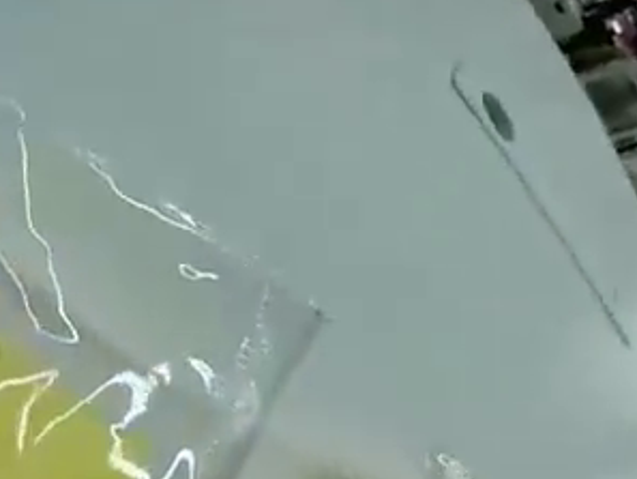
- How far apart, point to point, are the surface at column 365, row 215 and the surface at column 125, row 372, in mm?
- 97mm
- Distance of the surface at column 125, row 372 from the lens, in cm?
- 8.6cm
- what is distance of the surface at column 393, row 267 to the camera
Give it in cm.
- 15.6cm
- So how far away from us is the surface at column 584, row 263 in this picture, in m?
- 0.318m
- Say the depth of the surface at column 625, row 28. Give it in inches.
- 95.4in
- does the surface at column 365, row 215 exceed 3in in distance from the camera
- Yes
